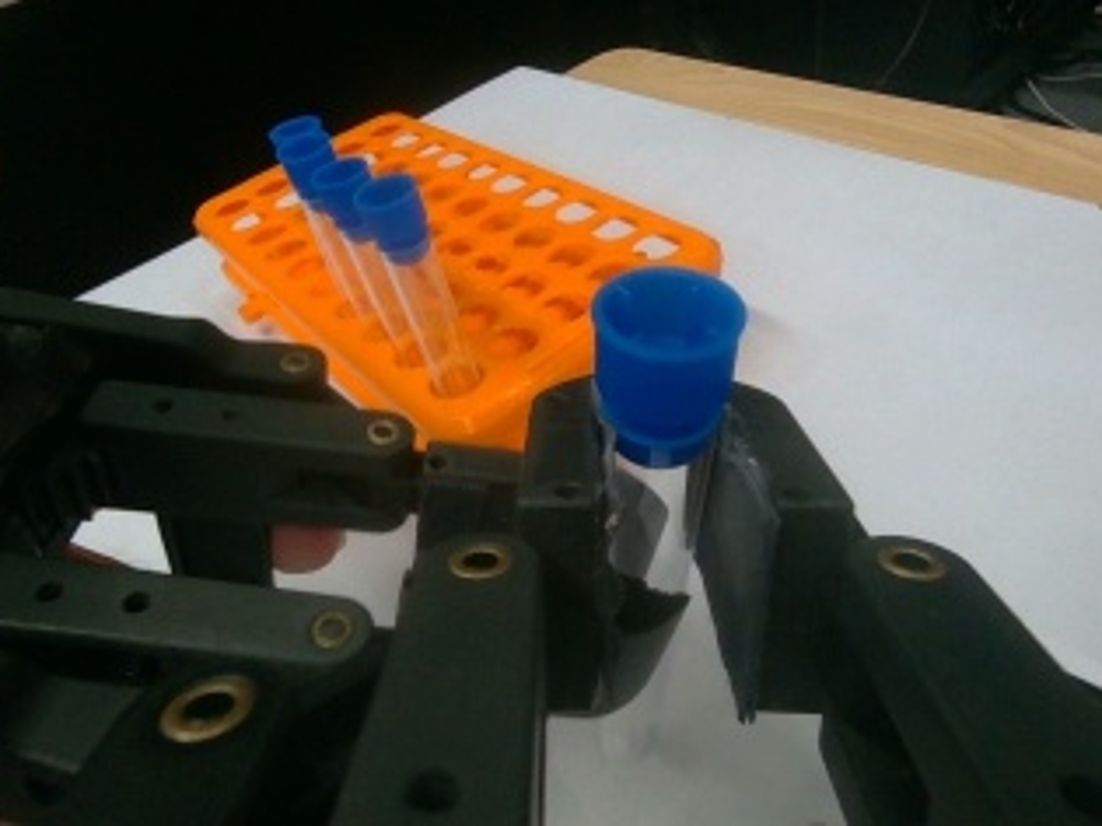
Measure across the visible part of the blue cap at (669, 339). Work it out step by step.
Physical size: about 2.0 cm
Edge pixels: (669, 267), (669, 467)
Size in pixels = 467 - 267 = 200 px
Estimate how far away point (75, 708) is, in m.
0.09
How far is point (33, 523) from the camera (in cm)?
11.4
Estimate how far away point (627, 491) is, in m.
0.08
